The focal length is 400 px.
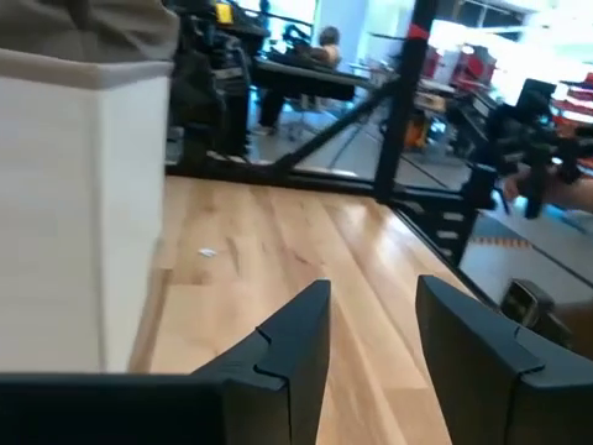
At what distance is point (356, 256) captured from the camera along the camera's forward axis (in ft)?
1.84

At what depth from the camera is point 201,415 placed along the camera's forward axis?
0.04 m

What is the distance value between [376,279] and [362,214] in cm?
23.9

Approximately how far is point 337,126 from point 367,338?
51.9 cm

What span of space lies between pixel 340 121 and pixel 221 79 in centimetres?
31.6

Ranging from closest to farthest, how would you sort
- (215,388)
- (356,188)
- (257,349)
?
(215,388) → (257,349) → (356,188)

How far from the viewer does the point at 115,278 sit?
0.24 m

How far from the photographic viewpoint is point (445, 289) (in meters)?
0.09

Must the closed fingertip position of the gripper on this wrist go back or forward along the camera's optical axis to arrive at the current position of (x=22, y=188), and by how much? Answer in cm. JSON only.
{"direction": "forward", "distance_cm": 7.7}

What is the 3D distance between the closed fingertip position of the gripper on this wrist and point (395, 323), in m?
0.34

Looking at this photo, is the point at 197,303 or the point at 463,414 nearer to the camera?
the point at 463,414

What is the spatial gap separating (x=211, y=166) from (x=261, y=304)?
404mm

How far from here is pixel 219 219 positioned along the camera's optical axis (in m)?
0.60

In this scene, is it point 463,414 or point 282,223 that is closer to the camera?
point 463,414

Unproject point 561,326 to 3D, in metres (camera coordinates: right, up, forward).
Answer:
(0.267, -0.105, 0.374)

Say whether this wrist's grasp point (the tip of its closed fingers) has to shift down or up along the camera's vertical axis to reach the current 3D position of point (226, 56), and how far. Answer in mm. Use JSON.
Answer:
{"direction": "up", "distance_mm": 240}

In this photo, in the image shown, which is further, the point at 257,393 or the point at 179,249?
the point at 179,249

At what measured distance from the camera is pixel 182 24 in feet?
1.70

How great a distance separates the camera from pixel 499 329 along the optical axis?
70 mm

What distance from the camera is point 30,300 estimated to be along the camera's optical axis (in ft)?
0.69

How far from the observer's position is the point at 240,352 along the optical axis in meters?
0.07

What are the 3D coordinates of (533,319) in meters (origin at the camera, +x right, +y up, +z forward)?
(0.252, -0.104, 0.400)

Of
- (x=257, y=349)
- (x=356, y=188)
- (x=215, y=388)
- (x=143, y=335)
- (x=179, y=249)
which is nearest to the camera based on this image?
(x=215, y=388)

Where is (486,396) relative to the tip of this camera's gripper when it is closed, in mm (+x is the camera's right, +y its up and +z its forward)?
(11, -10, -42)

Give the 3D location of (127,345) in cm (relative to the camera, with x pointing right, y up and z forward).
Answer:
(-12.1, -8.9, 30.1)

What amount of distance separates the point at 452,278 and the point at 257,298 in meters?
0.28

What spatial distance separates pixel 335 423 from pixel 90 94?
263 mm
